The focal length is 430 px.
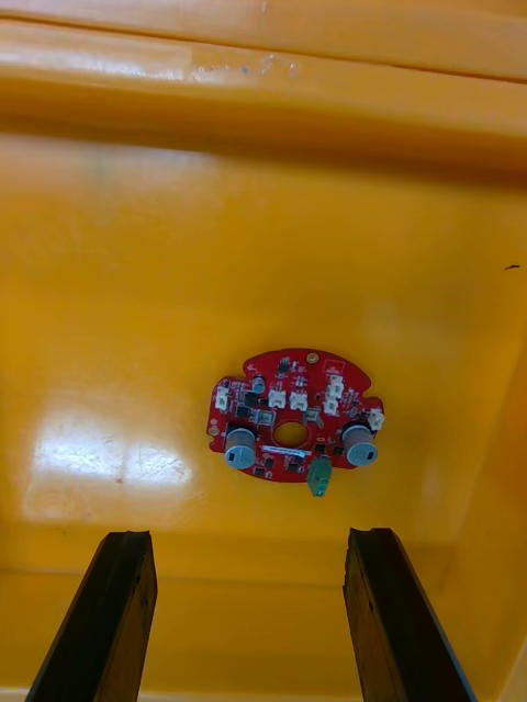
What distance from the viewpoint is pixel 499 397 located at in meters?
0.239

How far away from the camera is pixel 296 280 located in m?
0.212

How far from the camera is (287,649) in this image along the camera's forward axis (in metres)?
0.250

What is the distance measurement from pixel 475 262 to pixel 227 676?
257 millimetres

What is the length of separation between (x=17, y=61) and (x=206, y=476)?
0.209 metres

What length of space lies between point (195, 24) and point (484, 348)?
0.200 metres

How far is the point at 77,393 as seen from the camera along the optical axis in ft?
0.754

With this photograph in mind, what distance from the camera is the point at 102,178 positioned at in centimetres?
19.3

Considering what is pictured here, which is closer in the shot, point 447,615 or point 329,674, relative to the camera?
point 329,674

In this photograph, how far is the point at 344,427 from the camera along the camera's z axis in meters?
0.230

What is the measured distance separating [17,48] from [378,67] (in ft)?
0.345

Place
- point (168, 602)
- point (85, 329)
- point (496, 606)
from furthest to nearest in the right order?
point (168, 602) → point (496, 606) → point (85, 329)

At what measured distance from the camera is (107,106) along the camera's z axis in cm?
14.9

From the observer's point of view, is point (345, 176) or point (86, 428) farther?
point (86, 428)

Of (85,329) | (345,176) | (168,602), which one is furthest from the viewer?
(168,602)

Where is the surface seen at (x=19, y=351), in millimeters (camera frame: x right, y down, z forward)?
(-120, 6, 221)

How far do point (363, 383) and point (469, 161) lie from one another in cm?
11.1

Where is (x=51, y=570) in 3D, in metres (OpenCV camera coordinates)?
(-0.129, 0.147, 0.272)

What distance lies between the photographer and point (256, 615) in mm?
265

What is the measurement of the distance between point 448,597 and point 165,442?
0.701 feet

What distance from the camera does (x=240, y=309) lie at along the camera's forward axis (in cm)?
21.7

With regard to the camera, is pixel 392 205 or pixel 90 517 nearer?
pixel 392 205

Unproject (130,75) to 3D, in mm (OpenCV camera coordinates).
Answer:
(-36, -78, 126)
